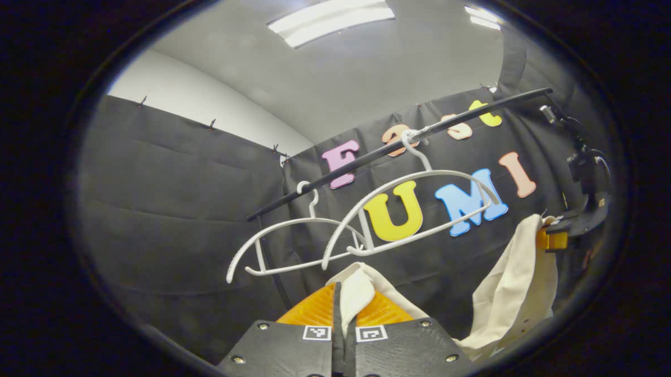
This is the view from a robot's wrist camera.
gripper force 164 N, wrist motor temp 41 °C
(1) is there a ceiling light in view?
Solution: Yes, there's a bright light panel on the ceiling.
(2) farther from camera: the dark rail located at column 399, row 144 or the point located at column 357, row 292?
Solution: That's the dark rail.
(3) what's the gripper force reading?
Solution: 164 N
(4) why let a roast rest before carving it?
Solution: Resting lets the meat hold on to more of its juices when it's cut.
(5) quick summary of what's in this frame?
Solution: A gripper holds cream-coloured fabric in front of white hangers on a dark rail, with colourful letters on a black curtain behind.
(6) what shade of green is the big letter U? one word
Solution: Yellow
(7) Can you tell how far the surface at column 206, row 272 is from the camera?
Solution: About 543 mm from the camera.
